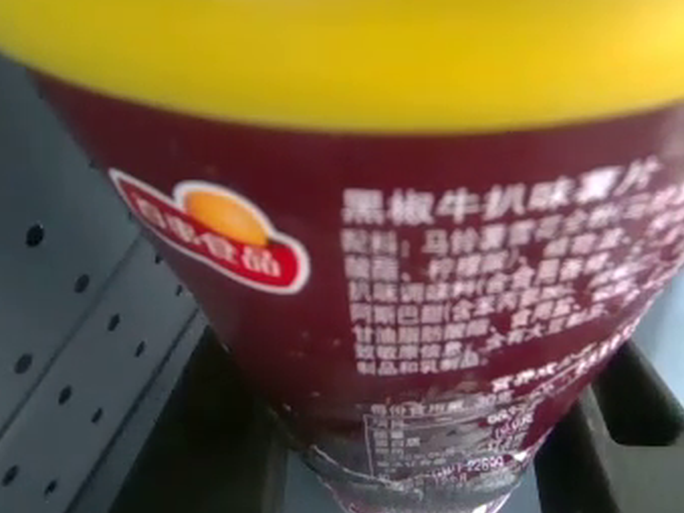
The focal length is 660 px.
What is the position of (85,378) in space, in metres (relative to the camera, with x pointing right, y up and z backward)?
(-0.080, -0.038, -0.204)

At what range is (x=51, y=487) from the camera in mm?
206

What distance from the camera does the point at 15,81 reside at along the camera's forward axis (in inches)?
5.68

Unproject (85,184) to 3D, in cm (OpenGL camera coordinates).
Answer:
(-6.8, 1.9, -17.6)

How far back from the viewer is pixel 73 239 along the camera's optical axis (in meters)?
0.180

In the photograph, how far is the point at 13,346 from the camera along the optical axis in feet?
0.568

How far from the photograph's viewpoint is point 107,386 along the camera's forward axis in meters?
0.214

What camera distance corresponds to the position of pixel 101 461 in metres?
0.219

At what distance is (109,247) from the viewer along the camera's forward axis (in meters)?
0.195

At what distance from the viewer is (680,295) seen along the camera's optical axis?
0.237 m

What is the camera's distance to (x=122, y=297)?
20.9 centimetres

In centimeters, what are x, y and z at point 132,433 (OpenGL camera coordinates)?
(-7.2, -6.1, -22.4)
